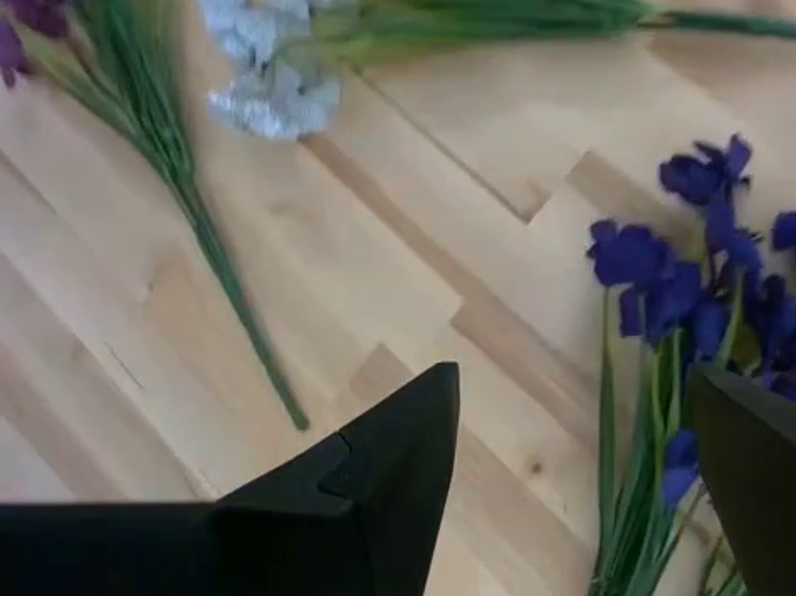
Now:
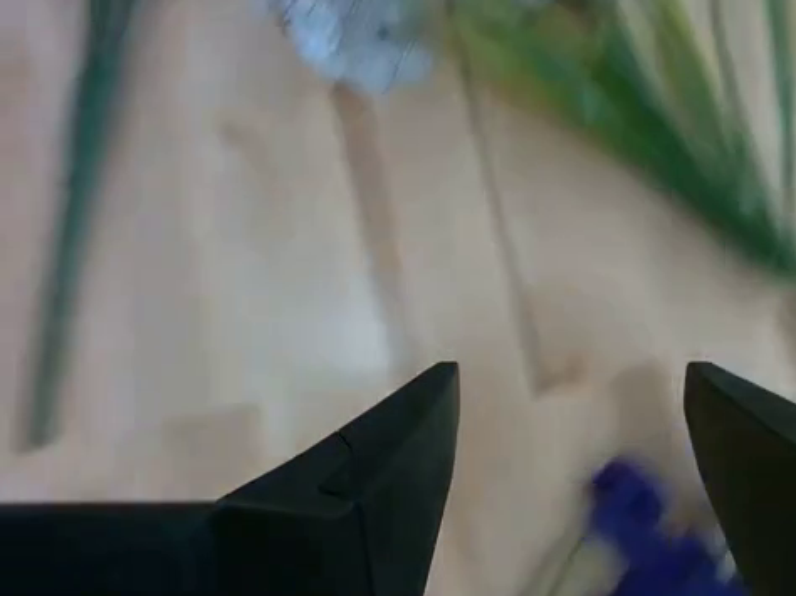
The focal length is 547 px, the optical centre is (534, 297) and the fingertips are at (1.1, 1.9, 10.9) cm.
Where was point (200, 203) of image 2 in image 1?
[288, 257]
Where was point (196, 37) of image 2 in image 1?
[218, 164]
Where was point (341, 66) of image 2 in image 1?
[295, 126]
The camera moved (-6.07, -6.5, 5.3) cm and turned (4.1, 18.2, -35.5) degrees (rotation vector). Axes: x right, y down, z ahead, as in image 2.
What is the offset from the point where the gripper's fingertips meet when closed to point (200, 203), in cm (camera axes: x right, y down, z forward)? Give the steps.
Match in image 1: (288, 257)
Lens distortion: small
Corrected for the turn = (288, 257) rotated by (-4.1, -18.2, 35.5) degrees = (131, 69)
Disparity in y = 69 - 203 = -134 px
Pixels from centre = 69 - 297 = -228 px
Depth = (focal length * move down - pixels from centre * move ahead) / disparity = (547 * (-6.5) - (-228) * 5.3) / (-134) = (-3555.5 - (-1208.4)) / (-134) = -2347.1 / (-134) = 17.5 cm
Right of the camera = (x - centre x) * depth / focal length = (200 - 534) * 17.5 / 547 = -10.7 cm
Down from the camera = (y - centre y) * depth / focal length = (203 - 297) * 17.5 / 547 = -3.0 cm
Offset = (right, down, depth) - fingertips = (-10.7, -3.0, 17.5) - (1.1, 1.9, 10.9) = (-11.8, -4.9, 6.6) cm
Between the fingers? no
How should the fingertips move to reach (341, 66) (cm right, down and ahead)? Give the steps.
Match in image 1: (295, 126)
Lens distortion: small
Corrected for the turn = (295, 126) rotated by (-4.1, -18.2, 35.5) degrees = (240, -36)
Disparity in y = -36 - 66 = -102 px
Pixels from centre = -36 - 297 = -333 px
Depth = (focal length * move down - pixels from centre * move ahead) / disparity = (547 * (-6.5) - (-333) * 5.3) / (-102) = (-3555.5 - (-1764.9)) / (-102) = -1790.6 / (-102) = 17.6 cm
Right of the camera = (x - centre x) * depth / focal length = (341 - 534) * 17.6 / 547 = -6.2 cm
Down from the camera = (y - centre y) * depth / focal length = (66 - 297) * 17.6 / 547 = -7.4 cm
Offset = (right, down, depth) - fingertips = (-6.2, -7.4, 17.6) - (1.1, 1.9, 10.9) = (-7.3, -9.3, 6.7) cm
Between the fingers? no
